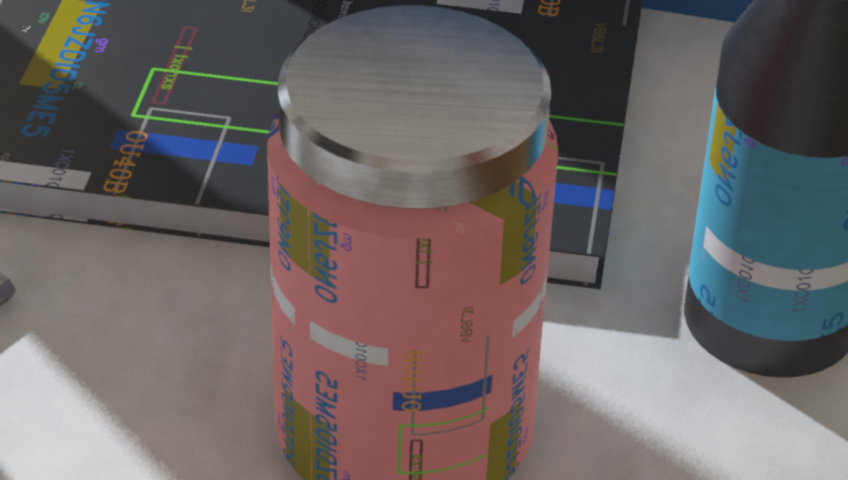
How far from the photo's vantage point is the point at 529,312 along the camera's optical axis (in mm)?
539

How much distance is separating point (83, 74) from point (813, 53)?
0.258 metres

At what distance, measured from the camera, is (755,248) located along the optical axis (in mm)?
588

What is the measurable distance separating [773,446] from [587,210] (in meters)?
0.099

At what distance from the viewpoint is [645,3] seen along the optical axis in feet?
2.479

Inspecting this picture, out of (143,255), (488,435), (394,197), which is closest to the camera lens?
(394,197)

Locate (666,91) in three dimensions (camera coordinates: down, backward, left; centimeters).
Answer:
(-5.1, -72.0, -8.3)

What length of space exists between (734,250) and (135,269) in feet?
0.599

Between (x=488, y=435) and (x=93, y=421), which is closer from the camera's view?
(x=488, y=435)

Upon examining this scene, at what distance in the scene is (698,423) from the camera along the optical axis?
60.1cm

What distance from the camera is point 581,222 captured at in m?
0.645

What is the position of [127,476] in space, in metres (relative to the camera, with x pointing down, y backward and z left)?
(0.065, -0.580, 0.081)

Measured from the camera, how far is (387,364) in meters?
0.528

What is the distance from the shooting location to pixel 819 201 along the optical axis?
1.877 feet

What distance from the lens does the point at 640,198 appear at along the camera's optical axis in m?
0.676

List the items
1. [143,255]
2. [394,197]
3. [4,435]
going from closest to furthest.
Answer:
[394,197], [4,435], [143,255]

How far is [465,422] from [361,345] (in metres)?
0.039

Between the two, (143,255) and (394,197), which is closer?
(394,197)

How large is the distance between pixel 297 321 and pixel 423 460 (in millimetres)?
51

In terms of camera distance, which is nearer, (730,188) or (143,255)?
(730,188)

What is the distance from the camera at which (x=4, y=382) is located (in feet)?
1.989

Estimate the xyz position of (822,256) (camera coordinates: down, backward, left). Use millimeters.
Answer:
(5, -586, -111)

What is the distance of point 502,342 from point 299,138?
0.255 ft
